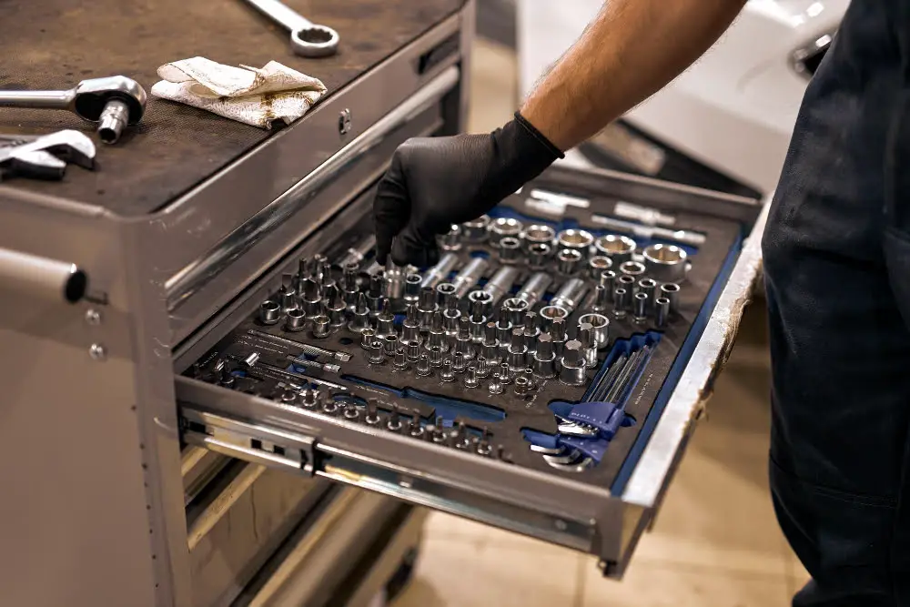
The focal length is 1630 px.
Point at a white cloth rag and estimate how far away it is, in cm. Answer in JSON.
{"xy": [239, 90], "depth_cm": 138.5}
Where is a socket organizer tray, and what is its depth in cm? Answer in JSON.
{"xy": [484, 349], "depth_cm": 140.1}
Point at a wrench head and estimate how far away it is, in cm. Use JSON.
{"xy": [107, 92], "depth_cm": 133.9}
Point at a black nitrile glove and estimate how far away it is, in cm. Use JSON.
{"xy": [451, 185], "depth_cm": 145.4}
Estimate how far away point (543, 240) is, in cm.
158.4
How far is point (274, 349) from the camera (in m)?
1.397
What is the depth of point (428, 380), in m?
1.374
